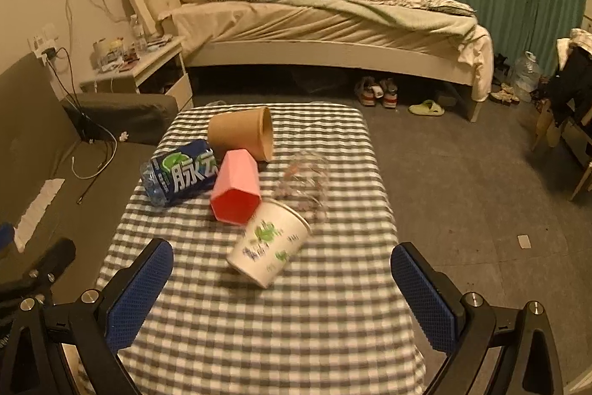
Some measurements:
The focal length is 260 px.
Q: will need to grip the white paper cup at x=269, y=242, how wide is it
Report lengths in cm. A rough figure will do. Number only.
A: 6
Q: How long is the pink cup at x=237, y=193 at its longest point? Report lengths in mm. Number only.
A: 101
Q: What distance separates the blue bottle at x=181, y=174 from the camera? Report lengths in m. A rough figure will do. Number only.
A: 0.34
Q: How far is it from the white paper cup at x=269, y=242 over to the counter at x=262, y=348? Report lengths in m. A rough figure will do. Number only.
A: 0.12
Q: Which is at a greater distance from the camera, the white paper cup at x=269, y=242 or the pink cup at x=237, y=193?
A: pink cup
